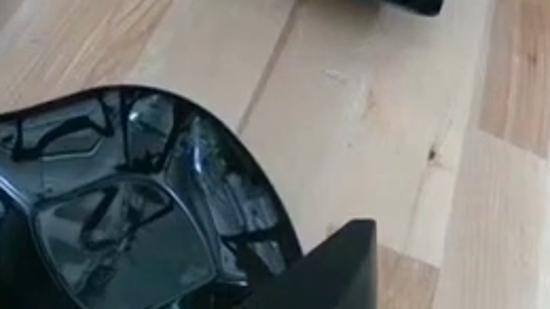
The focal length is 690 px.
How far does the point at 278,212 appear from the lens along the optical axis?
0.727 ft

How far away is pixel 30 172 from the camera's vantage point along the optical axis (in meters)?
0.212

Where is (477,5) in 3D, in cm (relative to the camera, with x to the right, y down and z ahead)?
(10.4, -7.7, 34.1)

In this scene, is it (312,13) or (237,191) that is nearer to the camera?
(237,191)

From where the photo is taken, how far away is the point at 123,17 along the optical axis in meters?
0.277

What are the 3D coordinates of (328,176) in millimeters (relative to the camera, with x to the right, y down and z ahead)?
(21, 9, 265)

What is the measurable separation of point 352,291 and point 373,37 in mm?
240

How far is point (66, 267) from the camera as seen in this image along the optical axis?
0.199 meters

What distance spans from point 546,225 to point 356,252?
8.61 inches

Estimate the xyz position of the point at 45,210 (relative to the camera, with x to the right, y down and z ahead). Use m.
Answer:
(-0.062, 0.015, 0.206)

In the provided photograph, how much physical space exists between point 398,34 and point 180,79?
0.344 feet

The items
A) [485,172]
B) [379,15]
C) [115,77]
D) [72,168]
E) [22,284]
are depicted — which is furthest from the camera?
[379,15]

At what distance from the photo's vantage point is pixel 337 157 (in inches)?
10.66

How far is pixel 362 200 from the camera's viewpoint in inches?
10.40

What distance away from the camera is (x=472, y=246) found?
10.49 inches

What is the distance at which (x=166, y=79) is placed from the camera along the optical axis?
26.8cm

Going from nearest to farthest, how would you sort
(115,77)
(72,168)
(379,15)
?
1. (72,168)
2. (115,77)
3. (379,15)

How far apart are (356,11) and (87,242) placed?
16.7cm

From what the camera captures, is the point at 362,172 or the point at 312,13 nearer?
the point at 362,172

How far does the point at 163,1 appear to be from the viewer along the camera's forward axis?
28.7 centimetres

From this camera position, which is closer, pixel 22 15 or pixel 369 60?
pixel 22 15

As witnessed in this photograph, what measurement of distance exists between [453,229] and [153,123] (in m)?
0.124

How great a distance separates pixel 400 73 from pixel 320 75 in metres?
0.039
